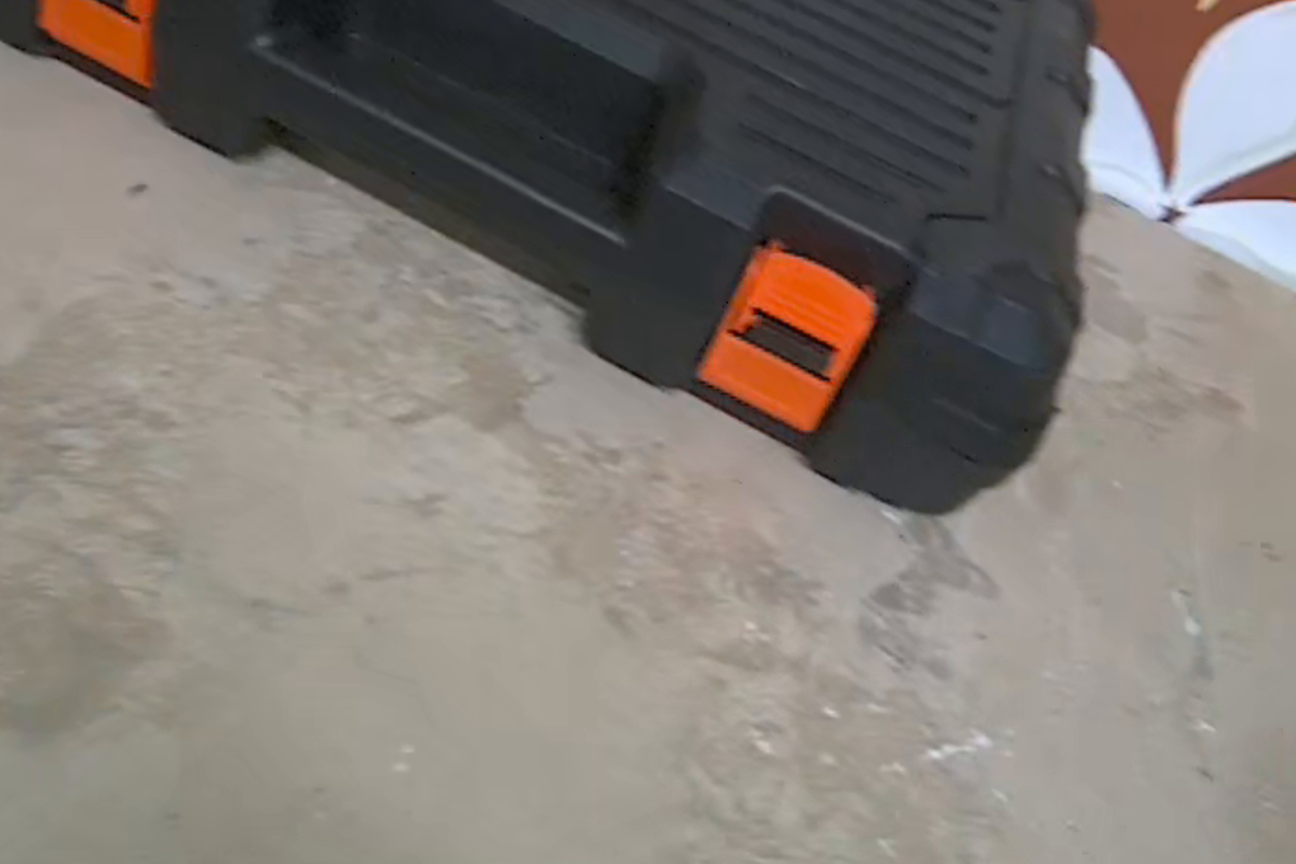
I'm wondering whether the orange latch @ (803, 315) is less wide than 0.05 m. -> Yes
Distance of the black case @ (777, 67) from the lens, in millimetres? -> About 381 mm
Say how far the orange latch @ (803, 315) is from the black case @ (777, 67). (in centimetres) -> About 8.1 cm
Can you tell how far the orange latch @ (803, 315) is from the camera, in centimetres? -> About 33.8 cm
